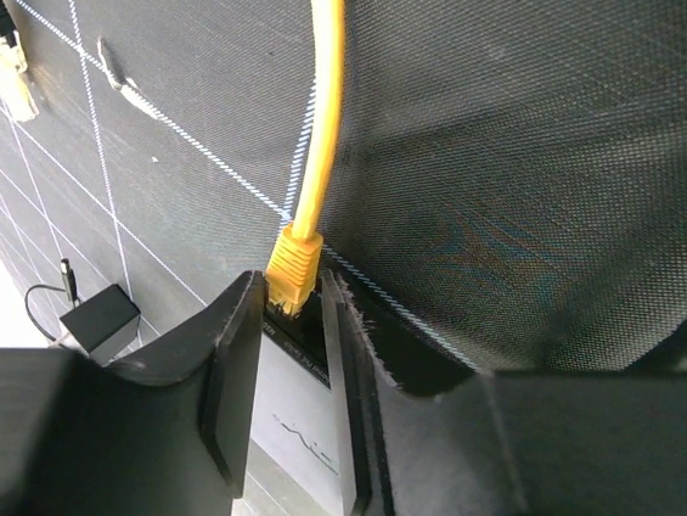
1. By how much, and which way, is the yellow plug at (296,261) off to the side of the gripper, in cm? Return JSON. Count right as positive.
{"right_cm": 0.1}
2. Compute the depth of the switch port at (285,321) in camera coordinates. Report lengths in cm. Return JSON.
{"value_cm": 14.9}
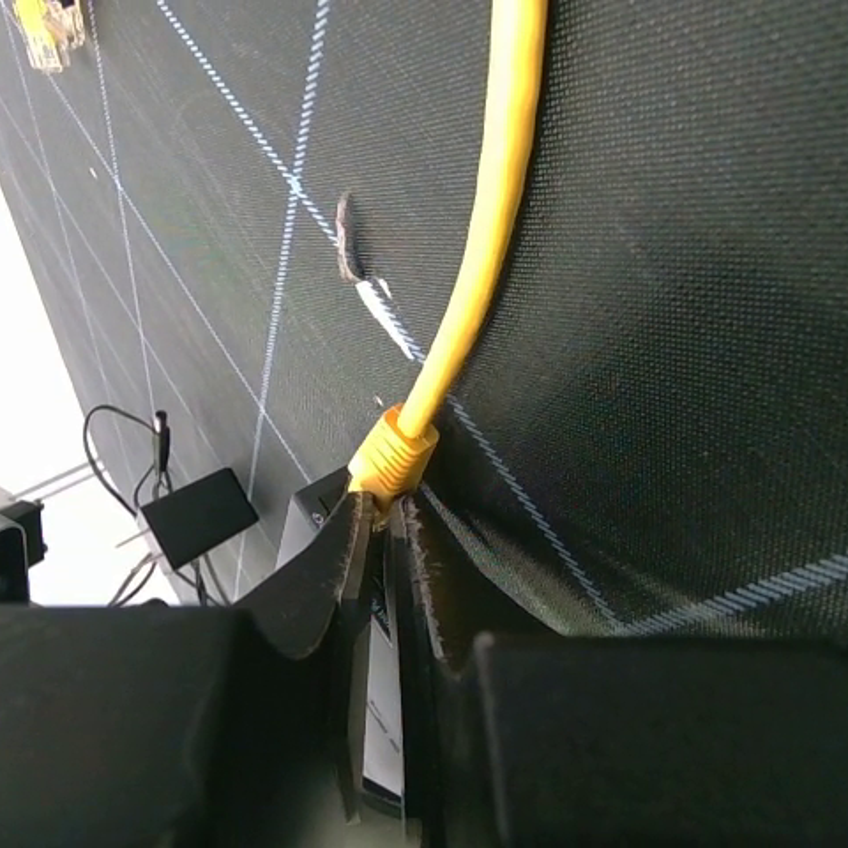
3. By how much, and which way, is the yellow plug at (398,451) off to the side of the gripper, in cm? Return JSON. Use signs: + is right.
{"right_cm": 0.3}
4. Compute the depth of the small black adapter block at (202,516) in camera coordinates. Report lengths in cm. Return JSON.
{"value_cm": 30.6}
